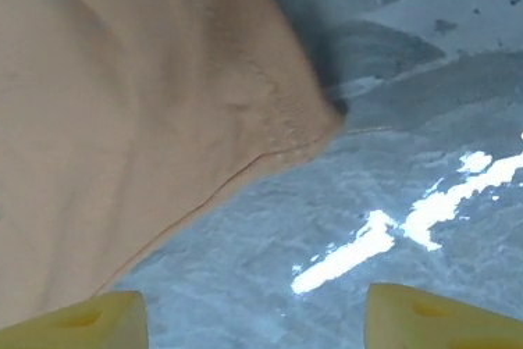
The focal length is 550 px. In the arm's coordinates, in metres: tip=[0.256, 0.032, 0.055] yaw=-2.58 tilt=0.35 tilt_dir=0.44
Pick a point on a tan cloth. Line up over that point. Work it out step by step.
Tan cloth: pixel (50, 66)
Going straight down, the gripper lands at: (315, 188)
Gap right in the picture ≈ -0.070 m
Gap up in the picture ≈ 0.025 m
Picture right, in the arm's axes = (cos(yaw), sin(yaw)) = (cos(-2.58), sin(-2.58)) = (-0.846, -0.533)
Picture up, in the arm's axes = (-sin(yaw), cos(yaw)) = (0.533, -0.846)
Move = gap right * picture right + gap up * picture up = -0.070 * (-0.846, -0.533) + 0.025 * (0.533, -0.846) = (0.073, 0.016) m
New position = tip + move = (0.256, 0.032) + (0.073, 0.016) = (0.329, 0.048) m
Length of the move = sqrt(0.073^2 + 0.016^2) = 0.075 m
Lined up already (within 0.02 m)? 0.075 >= 0.02, so no
